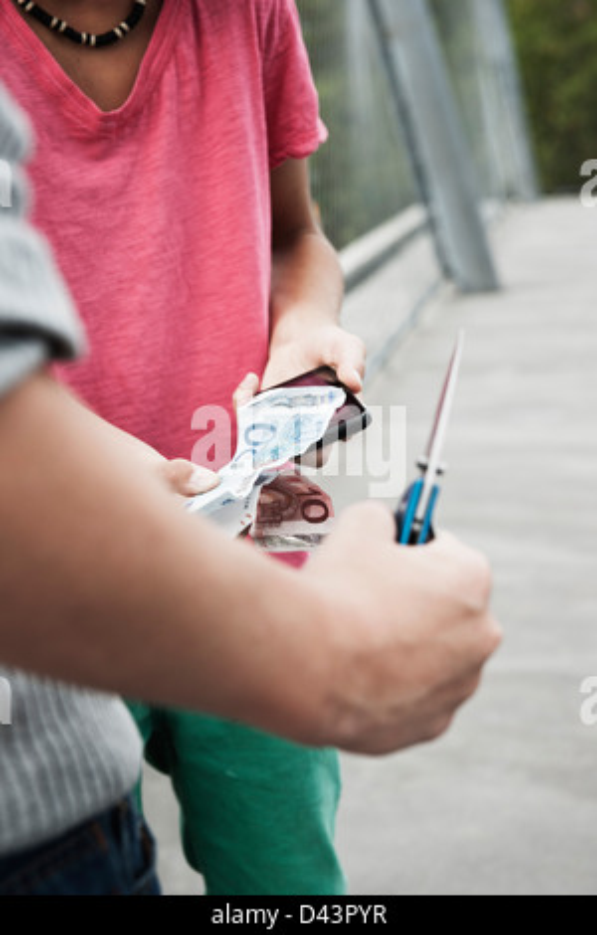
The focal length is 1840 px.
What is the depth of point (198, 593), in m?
0.792
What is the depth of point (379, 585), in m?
0.850
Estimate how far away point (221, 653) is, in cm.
79.8
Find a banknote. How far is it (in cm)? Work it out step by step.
Pixel: (271, 440)
Endpoints: (190, 512), (337, 386)
Apparent span = sqrt((337 - 190)^2 + (512 - 386)^2) = 194 px
Physical span: about 12.5 cm
Distance = focal length * physical span / apparent span = 1840 * 12.5 / 194 = 118.6 cm
